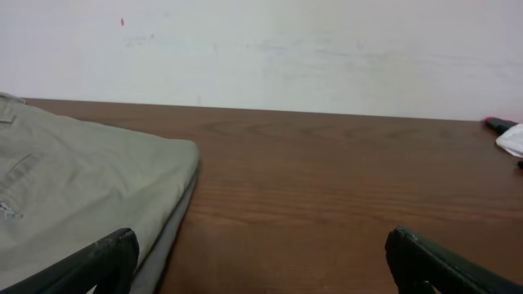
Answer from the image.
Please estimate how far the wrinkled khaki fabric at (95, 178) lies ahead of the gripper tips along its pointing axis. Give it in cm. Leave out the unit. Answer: 17.8
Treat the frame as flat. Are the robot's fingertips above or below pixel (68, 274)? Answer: above
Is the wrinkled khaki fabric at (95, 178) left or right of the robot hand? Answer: left
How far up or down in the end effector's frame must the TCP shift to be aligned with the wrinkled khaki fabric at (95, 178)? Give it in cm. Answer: down 8.9
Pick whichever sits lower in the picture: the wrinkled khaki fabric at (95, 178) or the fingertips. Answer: the fingertips
